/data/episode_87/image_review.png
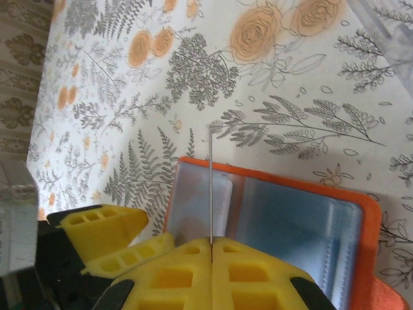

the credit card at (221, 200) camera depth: 16 centimeters
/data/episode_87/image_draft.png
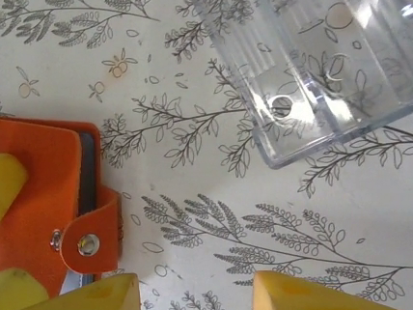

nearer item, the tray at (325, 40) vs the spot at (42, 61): the tray at (325, 40)
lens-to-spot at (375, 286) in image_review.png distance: 11 centimeters
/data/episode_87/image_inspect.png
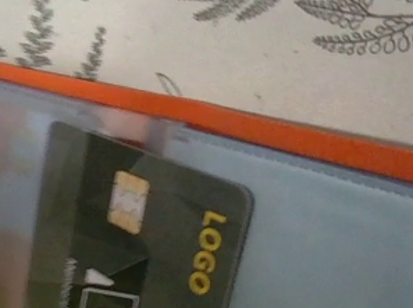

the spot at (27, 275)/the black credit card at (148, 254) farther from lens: the spot at (27, 275)
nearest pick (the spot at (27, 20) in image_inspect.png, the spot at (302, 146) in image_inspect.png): the spot at (302, 146) in image_inspect.png
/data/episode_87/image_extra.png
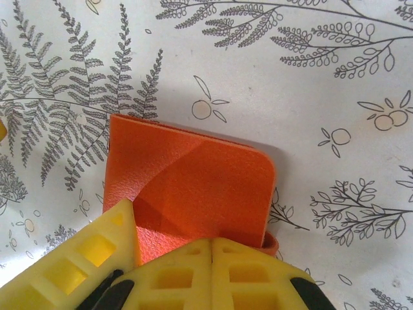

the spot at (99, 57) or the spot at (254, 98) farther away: the spot at (99, 57)
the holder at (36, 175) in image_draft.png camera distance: 18 centimeters
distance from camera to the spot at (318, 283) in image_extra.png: 10 centimeters
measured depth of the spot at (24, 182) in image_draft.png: 18 centimeters
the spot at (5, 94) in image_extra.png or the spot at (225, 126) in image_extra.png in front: the spot at (225, 126) in image_extra.png
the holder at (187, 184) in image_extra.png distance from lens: 10 centimeters
